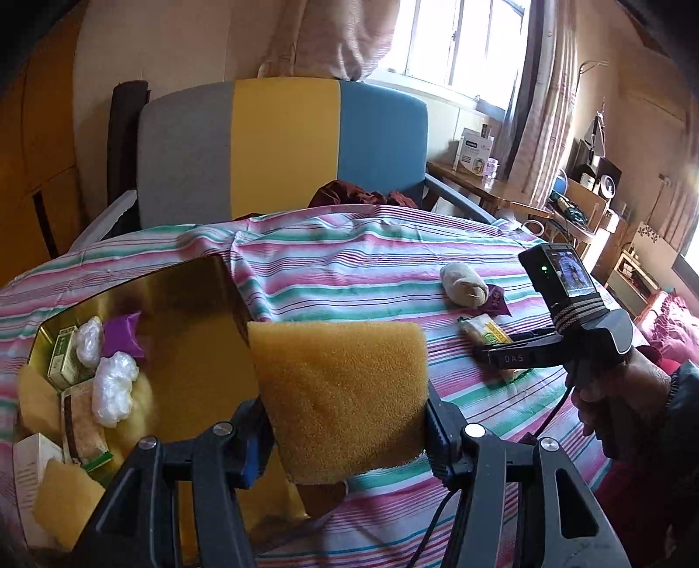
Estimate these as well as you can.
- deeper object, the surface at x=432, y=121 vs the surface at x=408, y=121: The surface at x=432, y=121
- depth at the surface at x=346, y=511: 149 millimeters
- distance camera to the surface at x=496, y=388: 252 millimeters
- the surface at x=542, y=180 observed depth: 1222 millimeters
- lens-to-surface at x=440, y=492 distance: 162 millimeters
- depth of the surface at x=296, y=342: 85 millimeters
